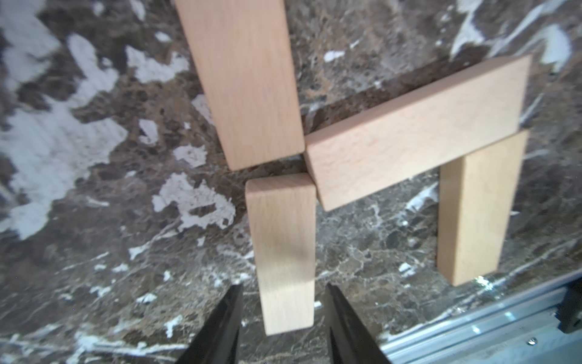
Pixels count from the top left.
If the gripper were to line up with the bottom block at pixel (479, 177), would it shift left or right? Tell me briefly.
Should be right.
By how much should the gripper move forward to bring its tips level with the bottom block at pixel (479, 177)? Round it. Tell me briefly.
About 2cm, forward only.
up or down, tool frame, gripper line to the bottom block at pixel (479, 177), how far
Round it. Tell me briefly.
5cm up.
